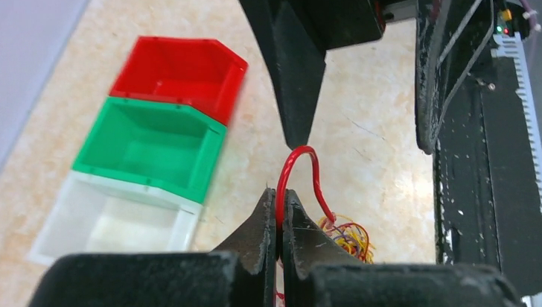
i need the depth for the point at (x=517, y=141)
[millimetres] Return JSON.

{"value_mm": 418}

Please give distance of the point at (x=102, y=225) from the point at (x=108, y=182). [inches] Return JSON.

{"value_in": 4.0}

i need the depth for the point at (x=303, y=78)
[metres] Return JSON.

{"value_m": 0.185}

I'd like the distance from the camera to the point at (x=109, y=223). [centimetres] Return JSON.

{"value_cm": 48.7}

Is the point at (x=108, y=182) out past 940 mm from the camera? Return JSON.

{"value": false}

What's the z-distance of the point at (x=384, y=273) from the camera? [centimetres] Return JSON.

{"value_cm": 3.2}

